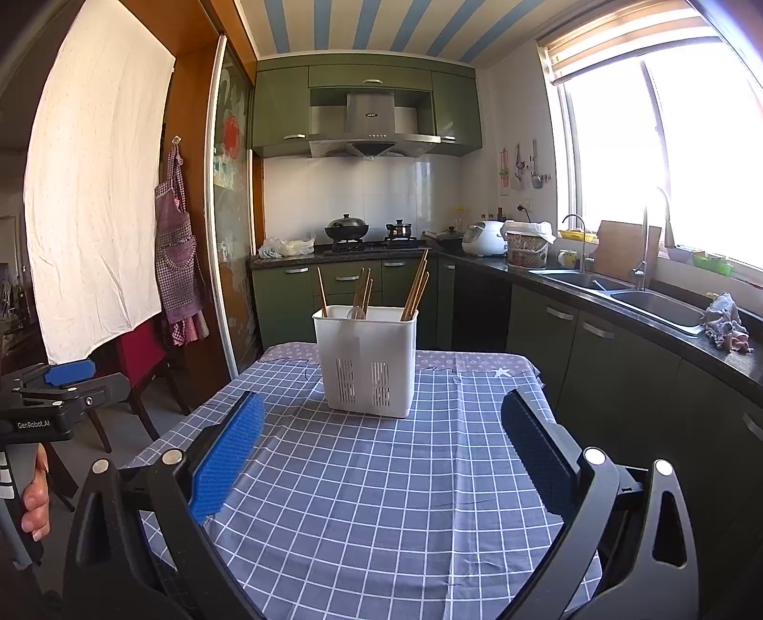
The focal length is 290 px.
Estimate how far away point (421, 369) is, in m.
0.575
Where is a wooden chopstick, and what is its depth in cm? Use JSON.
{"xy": [324, 308], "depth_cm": 44.6}
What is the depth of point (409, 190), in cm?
235.6
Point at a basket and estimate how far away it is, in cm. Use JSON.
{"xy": [366, 358], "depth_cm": 40.5}
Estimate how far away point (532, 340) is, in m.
1.042
